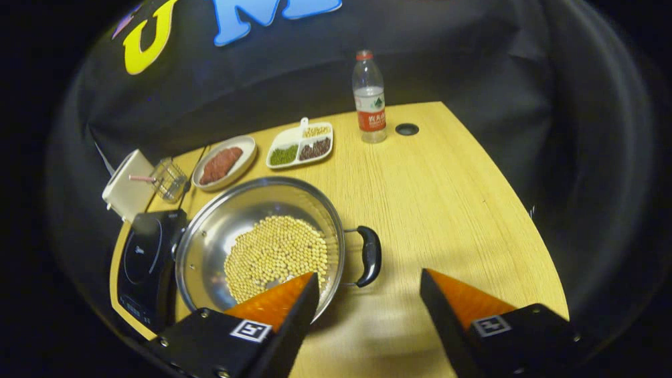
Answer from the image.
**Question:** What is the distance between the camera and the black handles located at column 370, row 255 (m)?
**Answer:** 0.210 m

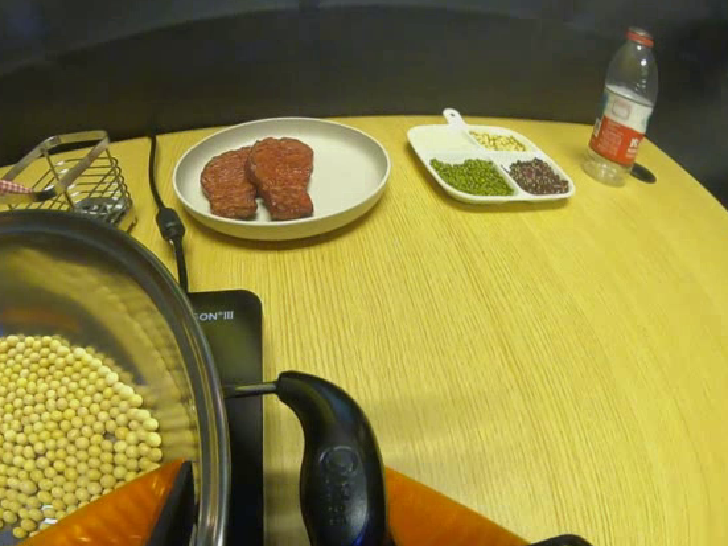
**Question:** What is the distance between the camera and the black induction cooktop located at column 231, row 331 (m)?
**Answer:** 0.209 m

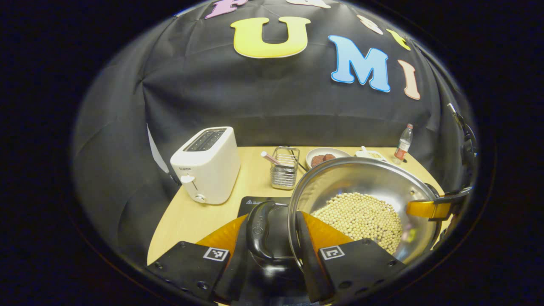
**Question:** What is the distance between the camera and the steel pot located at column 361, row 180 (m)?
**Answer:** 0.229 m

